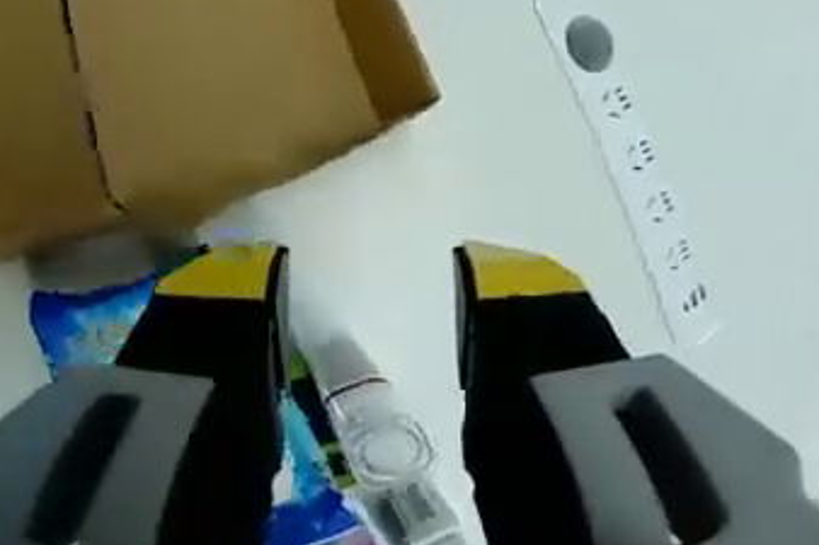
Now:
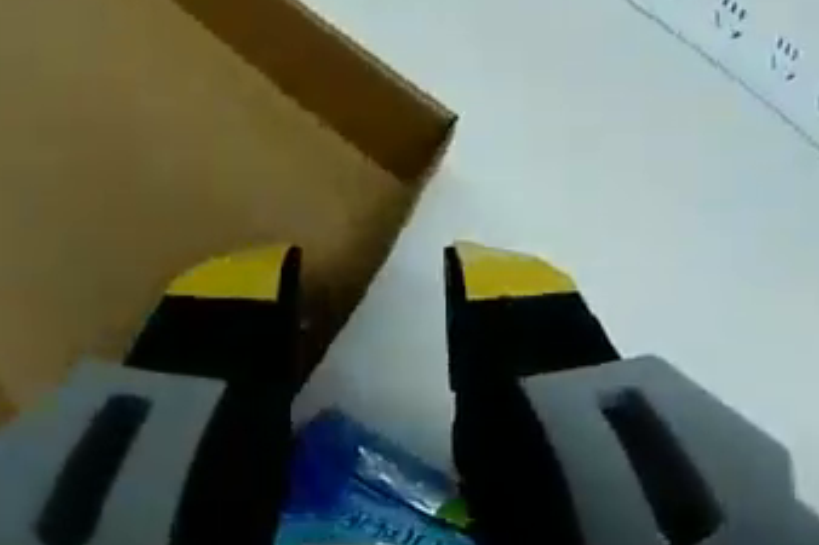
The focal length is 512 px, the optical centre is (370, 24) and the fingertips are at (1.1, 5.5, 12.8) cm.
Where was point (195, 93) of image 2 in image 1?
[282, 3]
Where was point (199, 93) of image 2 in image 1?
[285, 5]
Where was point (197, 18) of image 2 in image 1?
out of view
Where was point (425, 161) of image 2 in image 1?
[399, 113]
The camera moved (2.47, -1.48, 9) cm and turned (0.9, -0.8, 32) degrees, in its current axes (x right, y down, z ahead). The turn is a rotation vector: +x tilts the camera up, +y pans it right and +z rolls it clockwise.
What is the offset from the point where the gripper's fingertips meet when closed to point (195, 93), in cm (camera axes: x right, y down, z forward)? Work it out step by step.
Match in image 1: (282, 3)
Lens distortion: small
With the camera's turn undone = (282, 3) rotated by (-0.9, 0.8, -32) degrees = (293, 58)
Disparity in x = 293 - 195 = 98 px
Pixels from centre = 293 - 370 = -77 px
Depth = (focal length * move right - pixels from centre * move ahead) / disparity = (512 * 2.47 - (-77) * 9) / 98 = (1264.64 - (-693)) / 98 = 1957.64 / 98 = 20.0 cm
Right of the camera ≈ -7.1 cm
Down from the camera ≈ 2.8 cm
From the fingertips = (right, down, depth) - fingertips = (-7.1, 2.8, 20.0) - (1.1, 5.5, 12.8) = (-8.2, -2.7, 7.2) cm
Between the fingers? no
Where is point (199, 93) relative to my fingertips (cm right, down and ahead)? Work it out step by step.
Match in image 1: (285, 5)
Lens distortion: small
With the camera's turn undone = (285, 5) rotated by (-0.9, 0.8, -32) degrees = (297, 59)
Disparity in x = 297 - 199 = 98 px
Pixels from centre = 297 - 370 = -73 px
Depth = (focal length * move right - pixels from centre * move ahead) / disparity = (512 * 2.47 - (-73) * 9) / 98 = (1264.64 - (-657)) / 98 = 1921.64 / 98 = 19.6 cm
Right of the camera ≈ -6.8 cm
Down from the camera ≈ 2.7 cm
From the fingertips = (right, down, depth) - fingertips = (-6.8, 2.7, 19.6) - (1.1, 5.5, 12.8) = (-7.9, -2.8, 6.8) cm
Between the fingers? no
